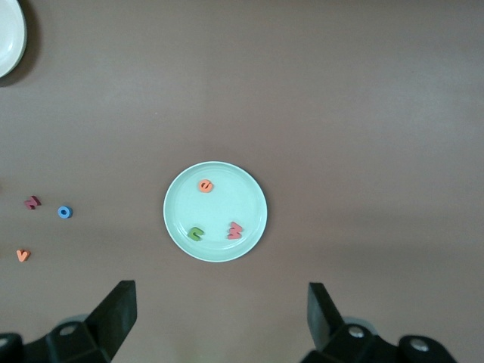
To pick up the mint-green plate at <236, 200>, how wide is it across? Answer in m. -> 0.198
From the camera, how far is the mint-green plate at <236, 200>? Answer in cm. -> 57.2
